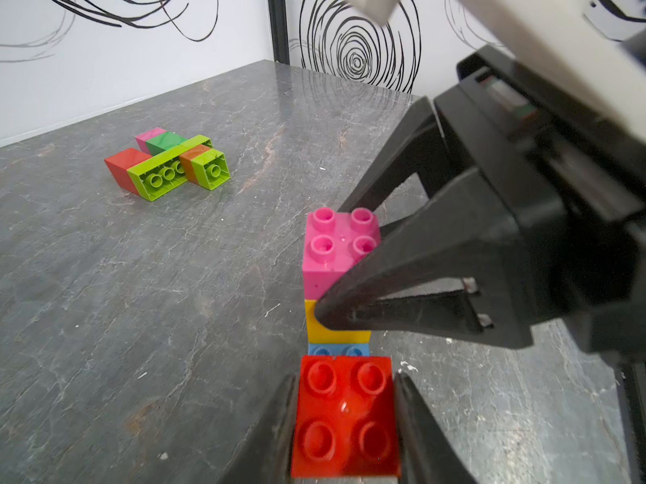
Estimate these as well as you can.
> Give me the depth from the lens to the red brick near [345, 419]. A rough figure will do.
Depth: 8 cm.
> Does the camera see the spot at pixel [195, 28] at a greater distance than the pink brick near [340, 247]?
yes
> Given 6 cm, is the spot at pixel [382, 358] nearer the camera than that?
no
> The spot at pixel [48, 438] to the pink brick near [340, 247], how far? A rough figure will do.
They're about 21 cm apart.
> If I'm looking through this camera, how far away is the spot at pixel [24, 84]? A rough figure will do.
40 cm, roughly.
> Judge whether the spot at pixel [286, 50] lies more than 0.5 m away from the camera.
yes
